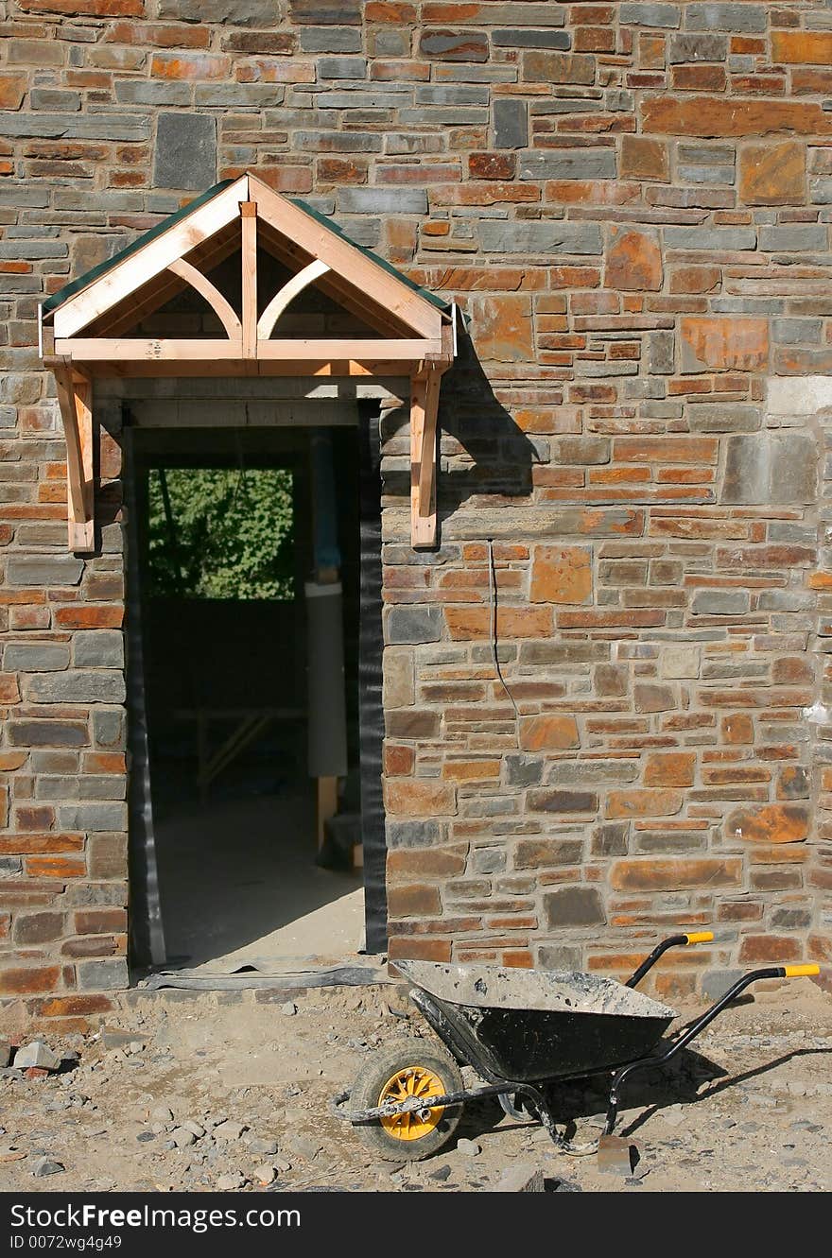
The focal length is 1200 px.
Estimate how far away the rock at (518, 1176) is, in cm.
417.6
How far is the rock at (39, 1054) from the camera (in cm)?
516.8
